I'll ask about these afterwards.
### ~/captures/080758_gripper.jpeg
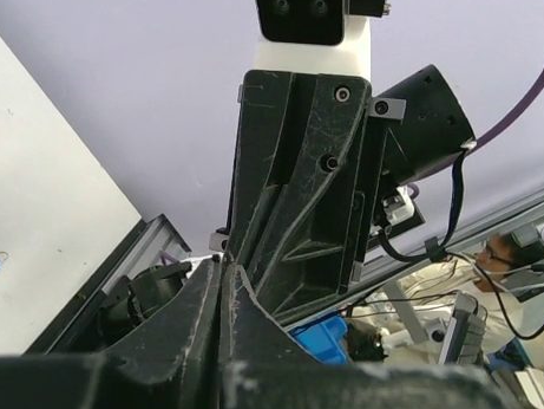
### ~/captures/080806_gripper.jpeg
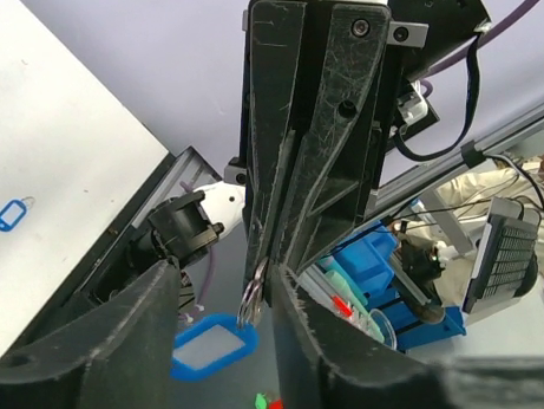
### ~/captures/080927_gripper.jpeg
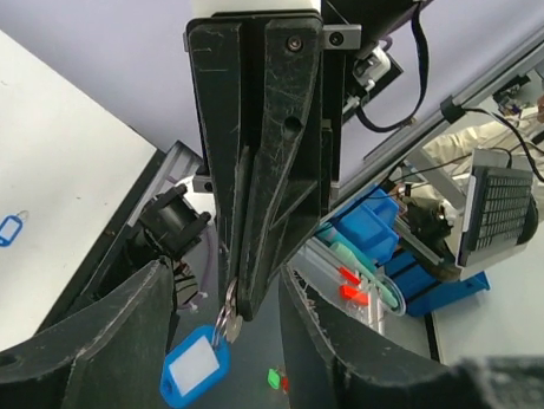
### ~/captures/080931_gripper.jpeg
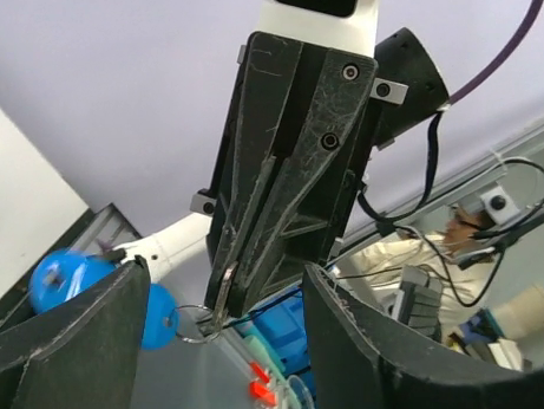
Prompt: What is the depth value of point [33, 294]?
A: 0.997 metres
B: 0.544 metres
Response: B: 0.544 metres

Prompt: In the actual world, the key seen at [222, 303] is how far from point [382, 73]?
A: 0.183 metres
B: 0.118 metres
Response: A: 0.183 metres

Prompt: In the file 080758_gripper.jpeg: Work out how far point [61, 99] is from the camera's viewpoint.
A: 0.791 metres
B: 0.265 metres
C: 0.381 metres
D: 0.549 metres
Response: A: 0.791 metres

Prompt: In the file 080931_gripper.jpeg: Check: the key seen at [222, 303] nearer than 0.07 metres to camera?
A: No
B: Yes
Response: A: No

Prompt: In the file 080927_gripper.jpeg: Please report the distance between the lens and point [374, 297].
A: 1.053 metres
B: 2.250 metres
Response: A: 1.053 metres

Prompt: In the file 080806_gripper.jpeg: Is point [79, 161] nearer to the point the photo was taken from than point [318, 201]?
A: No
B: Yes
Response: A: No

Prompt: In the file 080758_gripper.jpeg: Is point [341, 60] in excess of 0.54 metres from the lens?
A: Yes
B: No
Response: B: No

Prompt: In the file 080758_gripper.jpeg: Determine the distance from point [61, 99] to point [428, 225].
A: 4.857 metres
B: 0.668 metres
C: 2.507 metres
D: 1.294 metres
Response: B: 0.668 metres

